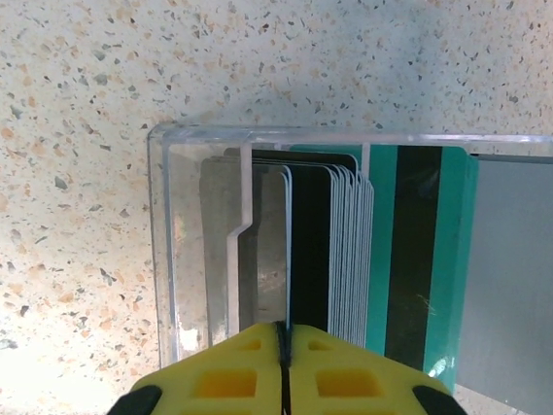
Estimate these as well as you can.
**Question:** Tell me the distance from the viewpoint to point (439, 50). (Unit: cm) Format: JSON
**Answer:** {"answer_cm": 17.5}

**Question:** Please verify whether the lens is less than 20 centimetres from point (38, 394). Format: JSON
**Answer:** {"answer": true}

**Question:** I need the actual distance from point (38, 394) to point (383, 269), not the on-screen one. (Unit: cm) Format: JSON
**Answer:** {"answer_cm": 12.2}

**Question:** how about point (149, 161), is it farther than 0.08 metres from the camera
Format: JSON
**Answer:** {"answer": true}

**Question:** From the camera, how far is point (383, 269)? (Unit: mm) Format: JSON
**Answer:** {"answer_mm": 118}

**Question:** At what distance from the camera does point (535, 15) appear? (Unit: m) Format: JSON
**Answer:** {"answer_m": 0.199}

